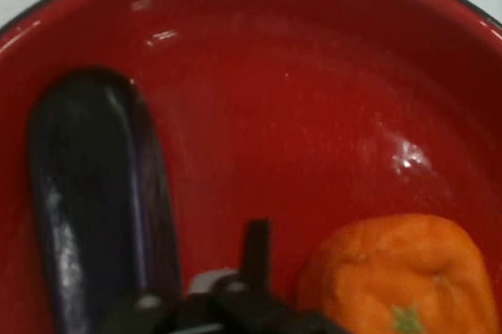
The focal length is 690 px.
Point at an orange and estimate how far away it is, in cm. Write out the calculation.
Position in the image: (403, 279)
Opposite edges: (297, 284), (489, 284)
Span in pixels = 489 - 297 = 192 px
Physical span ≈ 6.1 cm
Distance = focal length · physical span / span in pixels = 690 · 6.1 / 192 = 21.9 cm
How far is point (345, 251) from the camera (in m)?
0.216
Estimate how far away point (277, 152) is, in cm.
24.6
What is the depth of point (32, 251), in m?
0.229
